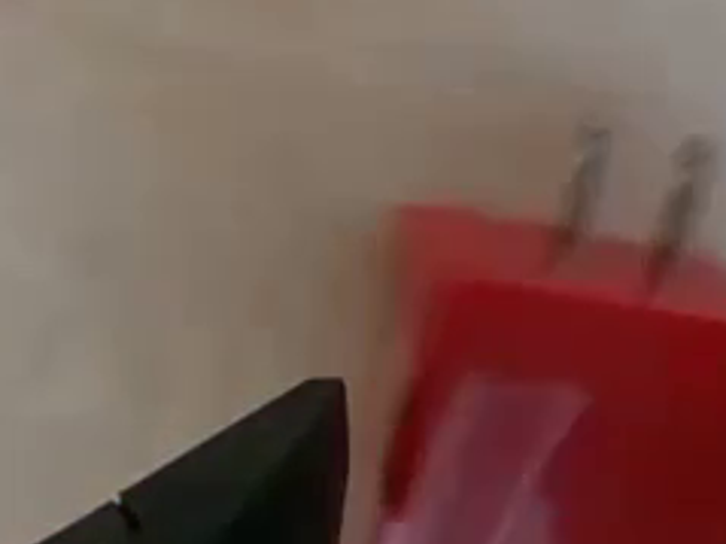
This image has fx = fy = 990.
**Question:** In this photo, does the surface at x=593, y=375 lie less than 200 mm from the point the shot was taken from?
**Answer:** Yes

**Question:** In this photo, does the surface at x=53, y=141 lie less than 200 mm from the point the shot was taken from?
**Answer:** Yes

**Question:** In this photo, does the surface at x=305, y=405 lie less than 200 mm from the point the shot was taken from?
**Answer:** Yes

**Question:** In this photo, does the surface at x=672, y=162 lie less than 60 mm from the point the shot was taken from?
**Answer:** No

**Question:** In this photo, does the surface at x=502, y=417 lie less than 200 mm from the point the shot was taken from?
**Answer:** Yes

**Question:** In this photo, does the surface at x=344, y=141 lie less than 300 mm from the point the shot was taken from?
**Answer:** Yes

